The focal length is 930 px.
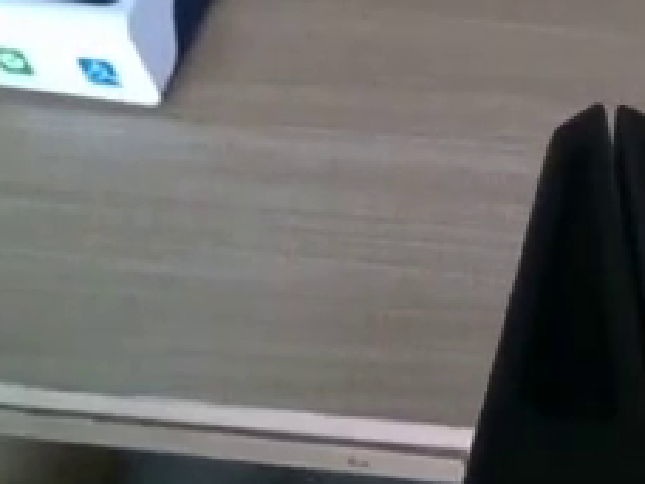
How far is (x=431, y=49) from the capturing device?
1.536ft

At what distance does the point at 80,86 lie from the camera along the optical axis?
479 mm

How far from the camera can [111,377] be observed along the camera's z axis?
16.34 inches

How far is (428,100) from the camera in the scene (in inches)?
17.80

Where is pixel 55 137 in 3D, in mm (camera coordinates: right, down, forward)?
(-124, -52, 484)

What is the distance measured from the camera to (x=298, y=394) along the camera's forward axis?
39.4 centimetres

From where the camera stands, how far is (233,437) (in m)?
0.428

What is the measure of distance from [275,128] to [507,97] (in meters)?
0.113

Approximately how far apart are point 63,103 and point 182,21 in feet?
0.232

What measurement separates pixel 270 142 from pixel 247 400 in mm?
127

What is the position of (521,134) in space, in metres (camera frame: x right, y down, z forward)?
(0.095, -0.051, 0.432)

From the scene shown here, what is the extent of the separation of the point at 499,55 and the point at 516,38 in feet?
0.046

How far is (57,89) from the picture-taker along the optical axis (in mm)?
486

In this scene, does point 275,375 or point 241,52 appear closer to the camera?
point 275,375

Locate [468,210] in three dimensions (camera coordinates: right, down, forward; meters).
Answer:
(0.067, -0.014, 0.419)

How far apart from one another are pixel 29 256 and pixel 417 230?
6.80 inches

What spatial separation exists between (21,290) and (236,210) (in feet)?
0.316

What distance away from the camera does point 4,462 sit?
1012mm

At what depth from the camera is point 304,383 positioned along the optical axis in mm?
395
